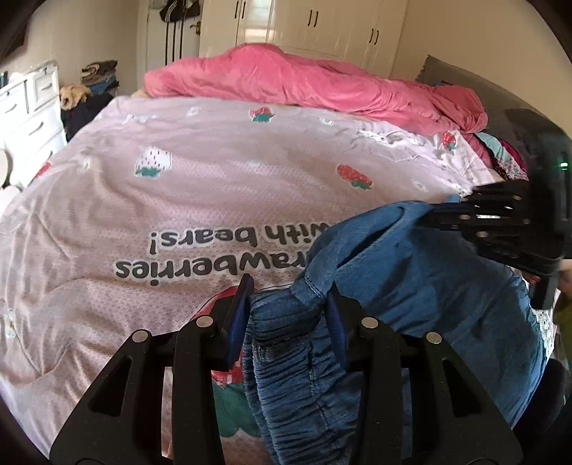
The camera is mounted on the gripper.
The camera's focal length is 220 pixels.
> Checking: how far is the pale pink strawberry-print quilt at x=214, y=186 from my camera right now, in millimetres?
243
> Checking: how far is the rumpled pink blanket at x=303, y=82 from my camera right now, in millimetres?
565
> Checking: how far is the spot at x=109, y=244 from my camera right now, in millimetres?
163
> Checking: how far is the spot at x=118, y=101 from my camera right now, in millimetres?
388
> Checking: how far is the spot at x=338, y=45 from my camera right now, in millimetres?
1865
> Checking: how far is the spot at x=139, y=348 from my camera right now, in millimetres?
57
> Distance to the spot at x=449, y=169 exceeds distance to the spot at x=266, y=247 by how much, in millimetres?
258
